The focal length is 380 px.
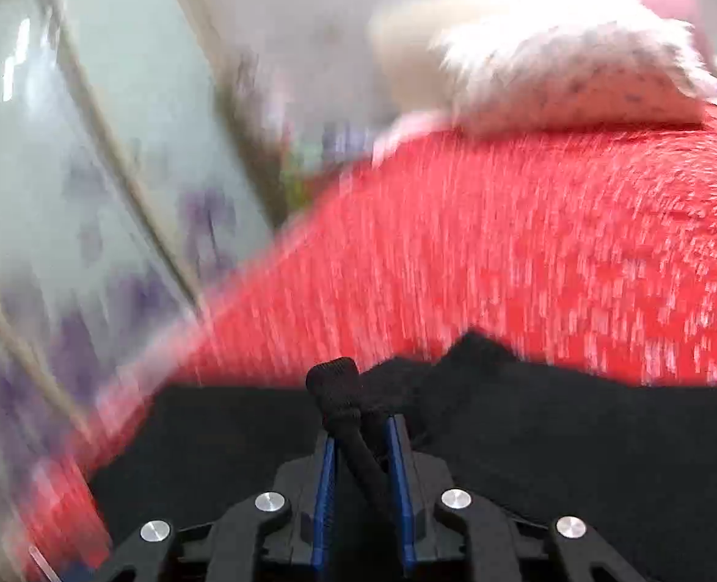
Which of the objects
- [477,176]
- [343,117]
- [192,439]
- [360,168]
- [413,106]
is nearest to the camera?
[192,439]

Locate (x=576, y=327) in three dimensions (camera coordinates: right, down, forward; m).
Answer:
(0.197, 0.028, 0.300)

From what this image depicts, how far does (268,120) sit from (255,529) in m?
2.032

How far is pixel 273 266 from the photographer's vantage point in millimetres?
695

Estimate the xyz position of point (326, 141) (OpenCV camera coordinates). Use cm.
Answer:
(-15.5, -73.3, 173.4)

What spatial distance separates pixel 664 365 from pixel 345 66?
1905mm

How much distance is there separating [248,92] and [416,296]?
1808 millimetres

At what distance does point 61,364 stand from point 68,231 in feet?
1.705

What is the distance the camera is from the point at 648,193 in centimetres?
45.0

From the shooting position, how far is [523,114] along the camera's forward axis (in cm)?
84.7

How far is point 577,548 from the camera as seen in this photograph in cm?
5.1

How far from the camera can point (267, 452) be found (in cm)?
26.6

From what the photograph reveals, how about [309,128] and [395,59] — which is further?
[309,128]

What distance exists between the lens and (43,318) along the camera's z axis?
40.95 inches

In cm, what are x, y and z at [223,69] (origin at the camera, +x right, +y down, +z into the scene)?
(-74.6, -125.9, 175.3)

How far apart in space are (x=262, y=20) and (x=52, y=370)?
1.976m

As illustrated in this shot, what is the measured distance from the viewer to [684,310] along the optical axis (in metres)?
0.254

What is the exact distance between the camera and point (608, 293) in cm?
31.9

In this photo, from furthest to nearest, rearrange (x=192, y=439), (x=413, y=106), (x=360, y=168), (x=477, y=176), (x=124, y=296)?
(x=413, y=106)
(x=124, y=296)
(x=360, y=168)
(x=477, y=176)
(x=192, y=439)

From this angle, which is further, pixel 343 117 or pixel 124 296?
pixel 343 117

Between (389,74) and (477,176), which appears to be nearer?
(477,176)

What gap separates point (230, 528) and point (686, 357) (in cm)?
32.9

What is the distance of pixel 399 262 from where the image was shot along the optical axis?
1.753 ft
